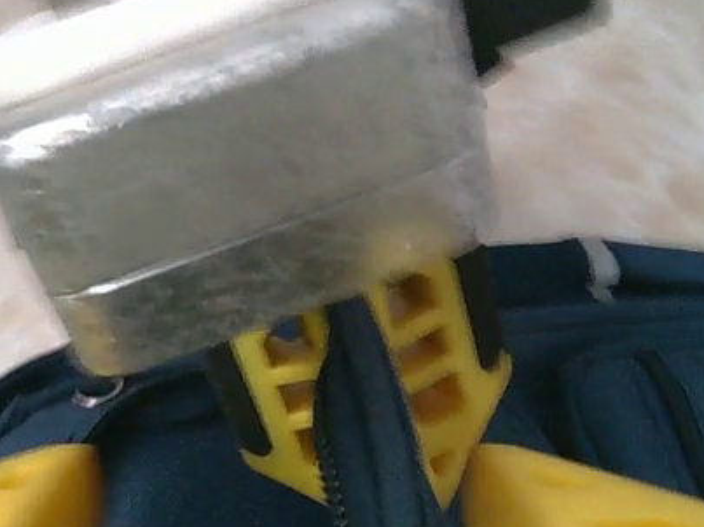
point x=694, y=271 z-depth: 12 in
point x=451, y=466 z-depth: 6 in
point x=11, y=472 z-depth: 3 in
point x=551, y=473 z-depth: 3 in
point x=444, y=384 z-depth: 6 in
point x=633, y=20 z-depth: 20 in
camera range to point x=628, y=273: 11 in
spatial distance point x=444, y=384 to point x=633, y=20: 18 in
